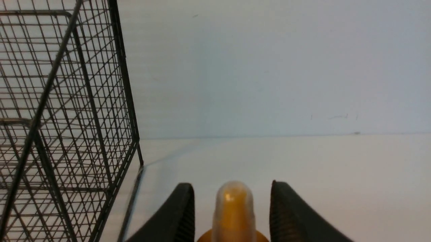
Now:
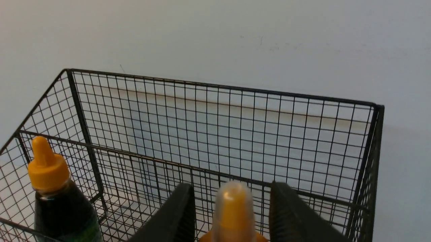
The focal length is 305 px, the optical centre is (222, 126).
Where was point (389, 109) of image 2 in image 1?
out of view
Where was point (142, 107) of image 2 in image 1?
out of view
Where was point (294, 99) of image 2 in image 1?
out of view
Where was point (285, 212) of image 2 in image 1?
on the gripper
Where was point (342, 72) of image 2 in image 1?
out of view
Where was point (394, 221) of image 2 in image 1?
[186, 97]
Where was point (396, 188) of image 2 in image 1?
[177, 61]
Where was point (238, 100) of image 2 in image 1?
out of view
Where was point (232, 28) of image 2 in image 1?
out of view
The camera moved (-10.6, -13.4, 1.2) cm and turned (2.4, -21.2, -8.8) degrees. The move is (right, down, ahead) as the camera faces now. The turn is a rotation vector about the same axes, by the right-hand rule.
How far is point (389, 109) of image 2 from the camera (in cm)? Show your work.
Same point in image 1: out of view, so can't triangulate
Depth ≈ 31.9 cm
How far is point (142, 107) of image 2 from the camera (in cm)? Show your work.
Same point in image 1: out of view, so can't triangulate
Depth ≈ 43.8 cm
